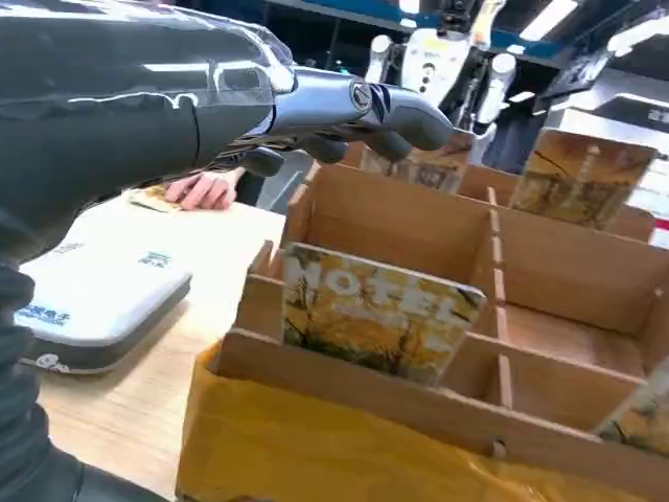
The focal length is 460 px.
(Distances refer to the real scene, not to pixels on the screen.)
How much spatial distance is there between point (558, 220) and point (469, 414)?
5.63 inches

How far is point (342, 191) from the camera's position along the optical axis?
25.0 cm

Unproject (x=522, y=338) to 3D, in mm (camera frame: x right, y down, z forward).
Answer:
(93, 43, 226)

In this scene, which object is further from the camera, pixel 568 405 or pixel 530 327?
pixel 530 327

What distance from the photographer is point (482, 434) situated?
0.451 feet

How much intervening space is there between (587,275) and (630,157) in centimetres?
6.3

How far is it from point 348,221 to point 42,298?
157 millimetres

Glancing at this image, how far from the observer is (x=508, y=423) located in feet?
0.444

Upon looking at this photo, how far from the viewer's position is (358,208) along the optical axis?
251mm

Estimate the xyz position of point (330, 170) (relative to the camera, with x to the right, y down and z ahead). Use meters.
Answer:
(-0.002, -0.043, 0.247)

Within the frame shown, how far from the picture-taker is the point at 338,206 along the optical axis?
253 millimetres

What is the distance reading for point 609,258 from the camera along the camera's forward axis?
0.234 metres

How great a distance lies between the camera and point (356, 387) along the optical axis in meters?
0.140

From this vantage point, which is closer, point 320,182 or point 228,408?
point 228,408

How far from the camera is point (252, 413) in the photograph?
0.144 meters

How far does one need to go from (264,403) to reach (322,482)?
32 millimetres

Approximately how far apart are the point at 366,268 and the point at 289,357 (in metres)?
0.044

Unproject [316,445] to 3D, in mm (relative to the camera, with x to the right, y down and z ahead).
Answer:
(-6, 62, 144)

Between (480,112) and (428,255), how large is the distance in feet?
7.431

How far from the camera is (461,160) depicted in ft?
0.761
